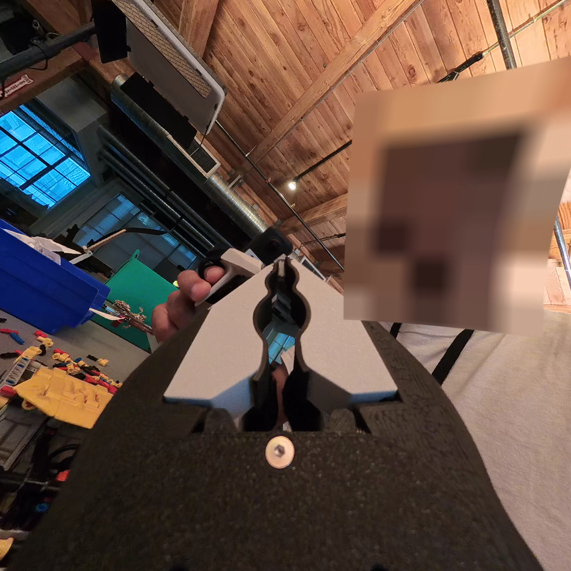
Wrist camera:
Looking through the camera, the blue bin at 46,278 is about 401 millimeters away.
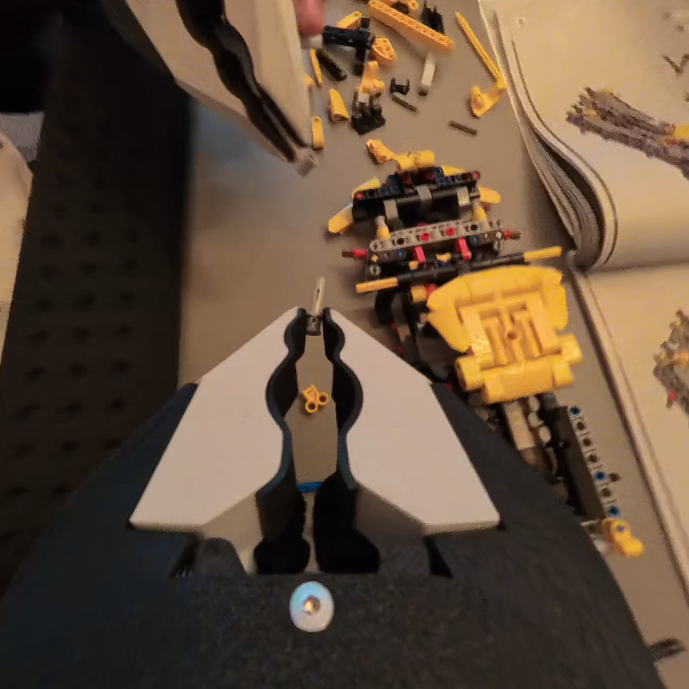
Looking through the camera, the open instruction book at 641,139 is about 278 millimeters away.
